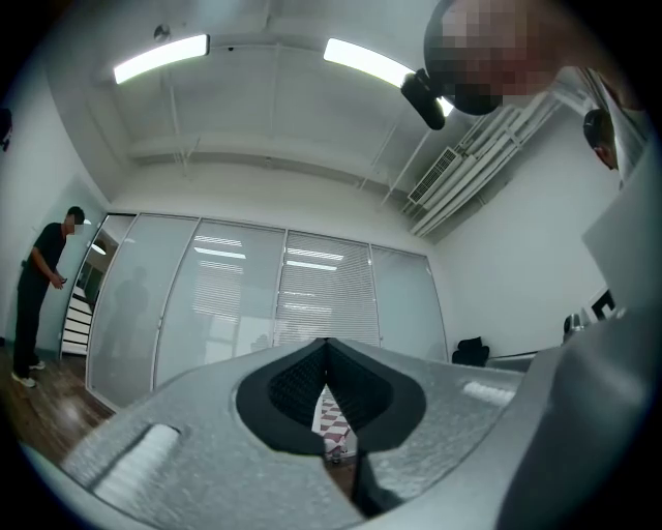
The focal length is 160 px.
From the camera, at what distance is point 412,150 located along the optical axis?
1907 millimetres

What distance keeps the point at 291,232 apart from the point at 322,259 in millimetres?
508

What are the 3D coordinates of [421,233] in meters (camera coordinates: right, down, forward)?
(1.534, -0.518, 2.413)

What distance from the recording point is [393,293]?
73.39 inches

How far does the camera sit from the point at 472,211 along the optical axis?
1883 millimetres

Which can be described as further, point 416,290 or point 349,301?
point 416,290

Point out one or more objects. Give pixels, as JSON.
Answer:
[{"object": "checked cloth", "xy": [334, 430]}]

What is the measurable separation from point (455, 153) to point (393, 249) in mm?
1524

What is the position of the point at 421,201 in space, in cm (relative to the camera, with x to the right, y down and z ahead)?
(133.3, -92.5, 202.9)

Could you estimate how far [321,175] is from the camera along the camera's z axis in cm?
249.7

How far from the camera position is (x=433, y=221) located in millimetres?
2167

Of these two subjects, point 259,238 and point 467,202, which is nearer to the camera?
point 259,238

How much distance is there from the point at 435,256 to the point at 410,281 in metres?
0.905

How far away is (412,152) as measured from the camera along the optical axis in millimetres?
1936

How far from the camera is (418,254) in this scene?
2308 mm

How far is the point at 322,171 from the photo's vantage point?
2.431m

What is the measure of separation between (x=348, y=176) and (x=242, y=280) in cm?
231.4
